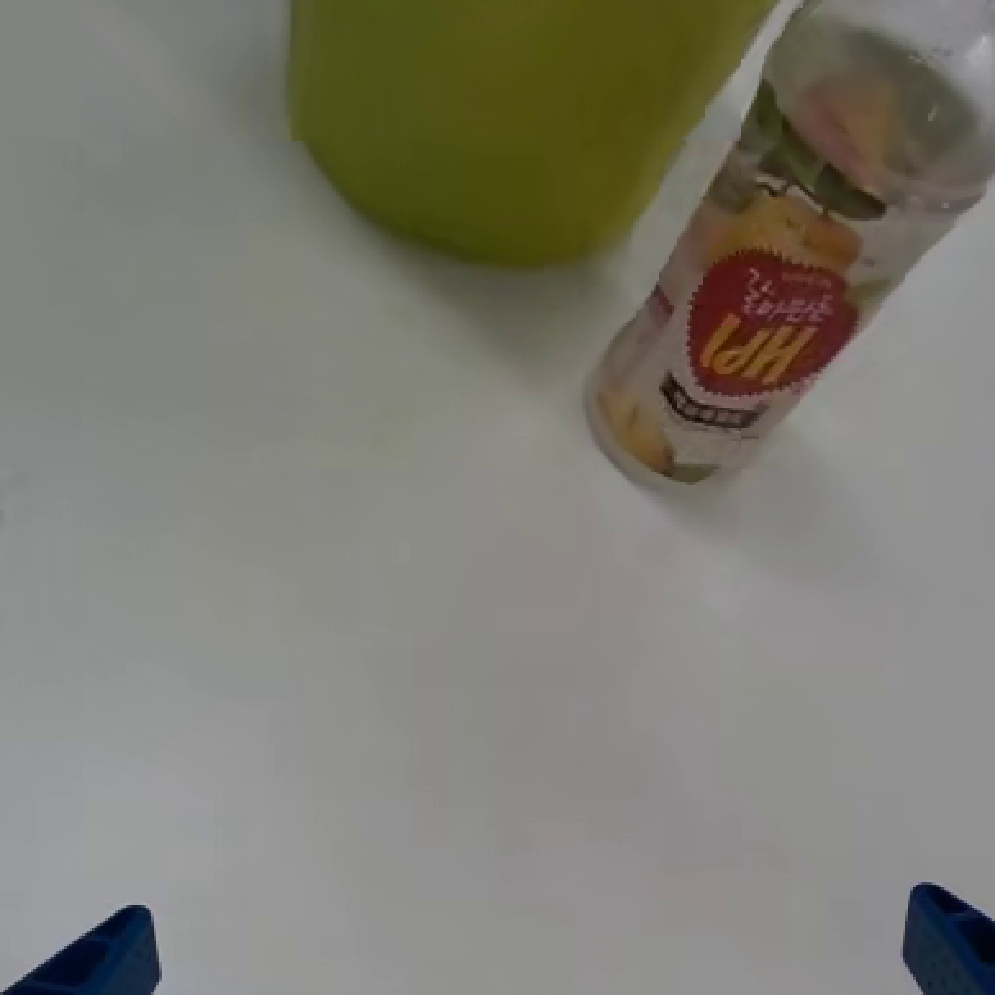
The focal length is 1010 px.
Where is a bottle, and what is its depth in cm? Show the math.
Location: (806, 226)
Endpoints: (758, 83), (976, 202)
Span in pixels = √((976 − 758)² + (202 − 83)²) = 248 px
Actual span ≈ 6.4 cm
Depth = focal length × actual span ÷ span in pixels = 1010 × 6.4 ÷ 248 = 26.1 cm
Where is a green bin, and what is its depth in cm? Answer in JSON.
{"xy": [526, 34], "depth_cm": 30.0}
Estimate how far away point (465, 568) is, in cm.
33.0
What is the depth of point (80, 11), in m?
0.383
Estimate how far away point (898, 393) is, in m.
0.424
